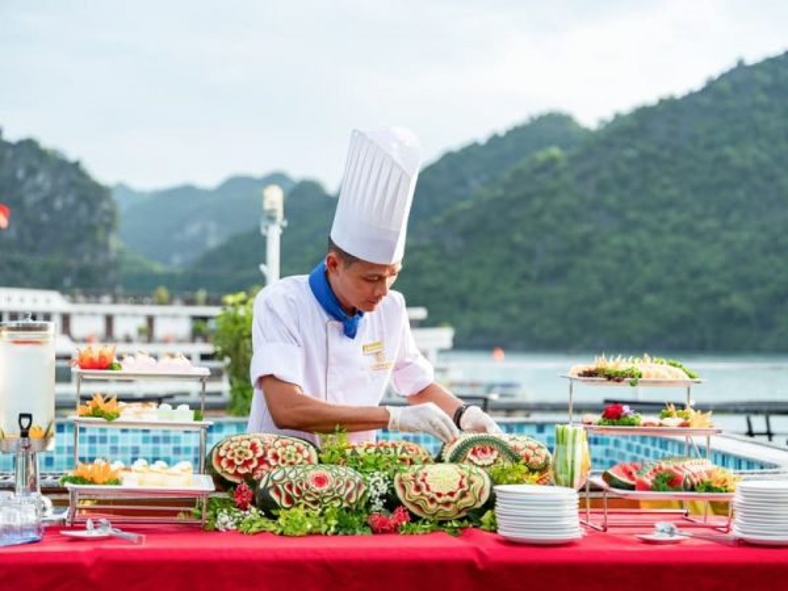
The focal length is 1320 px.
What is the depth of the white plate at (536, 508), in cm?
266.6
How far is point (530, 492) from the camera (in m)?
2.721
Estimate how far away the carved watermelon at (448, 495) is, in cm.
286.3
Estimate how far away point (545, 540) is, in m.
2.670
